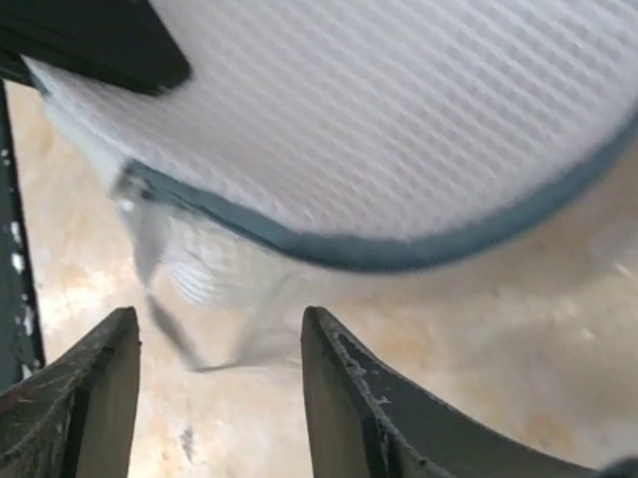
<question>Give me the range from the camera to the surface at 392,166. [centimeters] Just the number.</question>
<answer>14.8</answer>
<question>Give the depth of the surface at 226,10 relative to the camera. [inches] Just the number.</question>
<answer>6.1</answer>
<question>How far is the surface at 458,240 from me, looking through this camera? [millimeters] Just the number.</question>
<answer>146</answer>
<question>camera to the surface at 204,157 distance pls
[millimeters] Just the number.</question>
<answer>139</answer>
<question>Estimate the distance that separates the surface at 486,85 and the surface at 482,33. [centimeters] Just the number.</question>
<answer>1.2</answer>
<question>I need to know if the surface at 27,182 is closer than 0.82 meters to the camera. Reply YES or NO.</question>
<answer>YES</answer>
